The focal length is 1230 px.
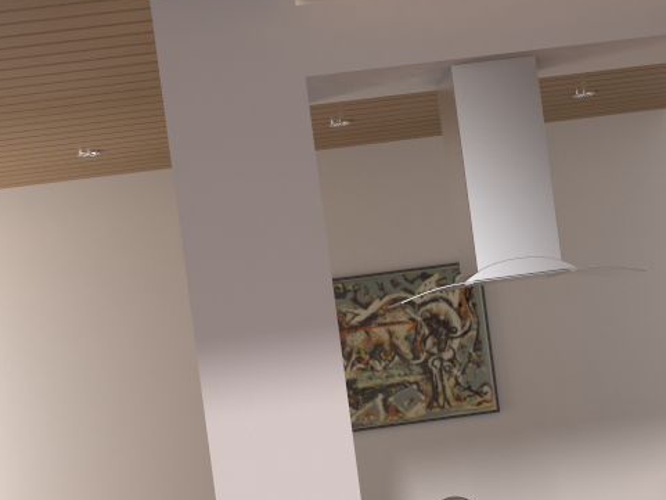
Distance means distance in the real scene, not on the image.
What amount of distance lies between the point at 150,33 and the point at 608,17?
1368mm

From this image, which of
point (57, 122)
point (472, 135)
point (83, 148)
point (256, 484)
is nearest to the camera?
point (256, 484)

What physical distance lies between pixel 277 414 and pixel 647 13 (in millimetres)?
1547

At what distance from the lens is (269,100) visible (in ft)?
11.4

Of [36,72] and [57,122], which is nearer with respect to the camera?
[36,72]

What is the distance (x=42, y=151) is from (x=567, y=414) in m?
2.99

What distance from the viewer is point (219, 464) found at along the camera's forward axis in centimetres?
336

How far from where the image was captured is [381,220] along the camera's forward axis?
6.43 metres

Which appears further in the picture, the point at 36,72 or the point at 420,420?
the point at 420,420

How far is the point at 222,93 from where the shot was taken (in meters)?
3.45

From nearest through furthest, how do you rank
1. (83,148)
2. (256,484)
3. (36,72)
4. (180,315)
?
(256,484) → (36,72) → (83,148) → (180,315)

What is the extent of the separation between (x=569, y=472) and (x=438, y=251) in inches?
53.3

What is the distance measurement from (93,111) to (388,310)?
217 cm

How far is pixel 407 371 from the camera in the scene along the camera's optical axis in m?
6.36

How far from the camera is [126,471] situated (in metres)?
6.21

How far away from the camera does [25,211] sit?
629 cm

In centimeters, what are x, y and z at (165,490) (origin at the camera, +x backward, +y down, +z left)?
(-622, 124, 86)

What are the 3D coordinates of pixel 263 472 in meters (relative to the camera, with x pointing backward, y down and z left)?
(-3.37, 0.62, 0.19)

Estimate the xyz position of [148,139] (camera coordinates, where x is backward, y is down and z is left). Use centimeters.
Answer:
(-551, -49, 82)

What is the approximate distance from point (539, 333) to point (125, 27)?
3.40 m

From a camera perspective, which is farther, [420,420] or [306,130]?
[420,420]

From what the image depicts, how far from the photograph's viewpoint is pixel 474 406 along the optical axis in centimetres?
637

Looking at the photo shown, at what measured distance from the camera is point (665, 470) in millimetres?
6441
